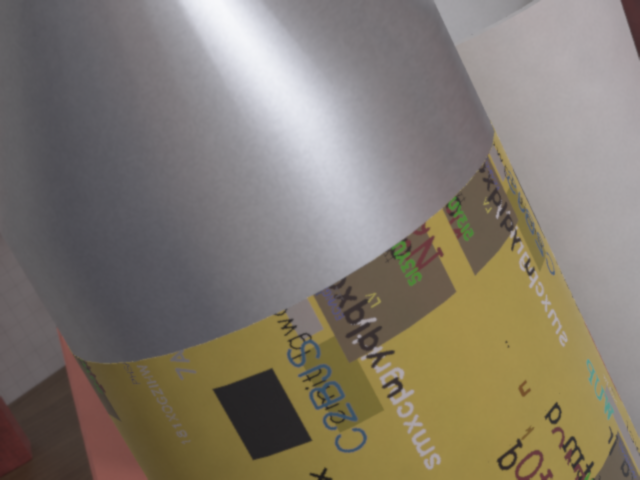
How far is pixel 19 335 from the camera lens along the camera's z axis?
3.012m

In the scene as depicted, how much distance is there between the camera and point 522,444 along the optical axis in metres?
0.190

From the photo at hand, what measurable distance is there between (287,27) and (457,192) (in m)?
0.031

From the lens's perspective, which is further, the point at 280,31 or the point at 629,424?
the point at 629,424

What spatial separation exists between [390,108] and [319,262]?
0.021m

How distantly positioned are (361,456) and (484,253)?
0.102 ft

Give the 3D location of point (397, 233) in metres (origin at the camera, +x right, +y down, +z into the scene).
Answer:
(0.010, -0.001, 0.179)

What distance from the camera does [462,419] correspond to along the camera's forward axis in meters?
0.186

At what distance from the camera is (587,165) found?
28.8 centimetres

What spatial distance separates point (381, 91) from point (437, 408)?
0.042m

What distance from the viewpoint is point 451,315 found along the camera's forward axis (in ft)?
0.602

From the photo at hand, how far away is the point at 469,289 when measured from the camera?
18.5 centimetres

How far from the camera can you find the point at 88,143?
0.177m

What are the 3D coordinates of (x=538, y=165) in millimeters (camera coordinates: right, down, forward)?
(44, -15, 286)

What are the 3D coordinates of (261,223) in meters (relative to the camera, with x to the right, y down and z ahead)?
(-0.007, -0.002, 0.173)

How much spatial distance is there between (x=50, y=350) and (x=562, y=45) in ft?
9.352

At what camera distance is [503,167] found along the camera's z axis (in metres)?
0.197

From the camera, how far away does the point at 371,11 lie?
18.3 cm

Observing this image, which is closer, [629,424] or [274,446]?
[274,446]

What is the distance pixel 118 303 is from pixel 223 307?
1.4cm
